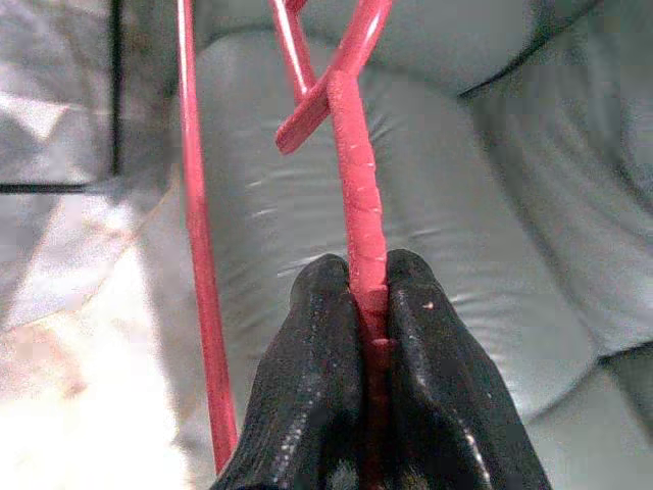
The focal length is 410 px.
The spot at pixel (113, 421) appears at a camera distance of 63.7 cm.
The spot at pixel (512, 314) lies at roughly 54.0 cm from the camera.
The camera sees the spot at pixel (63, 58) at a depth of 88.6 cm.
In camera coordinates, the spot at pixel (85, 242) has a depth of 74.0 cm.
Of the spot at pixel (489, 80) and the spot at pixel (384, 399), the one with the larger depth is the spot at pixel (489, 80).
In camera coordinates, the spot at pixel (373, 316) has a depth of 7.3 cm.
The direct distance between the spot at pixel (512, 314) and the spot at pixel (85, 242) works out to 71.5 cm.
